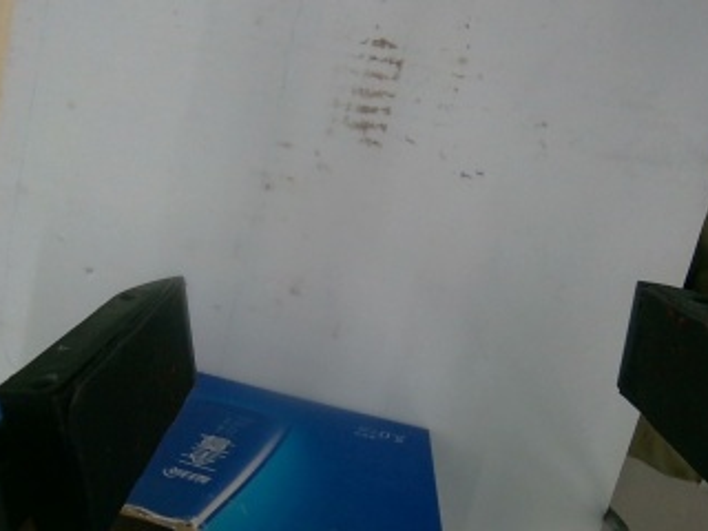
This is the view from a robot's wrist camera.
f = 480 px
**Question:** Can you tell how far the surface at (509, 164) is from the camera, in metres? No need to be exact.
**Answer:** 0.32 m.

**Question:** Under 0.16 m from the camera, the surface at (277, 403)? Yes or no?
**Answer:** No.

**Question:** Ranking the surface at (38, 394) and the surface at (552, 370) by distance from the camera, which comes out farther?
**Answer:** The surface at (552, 370).

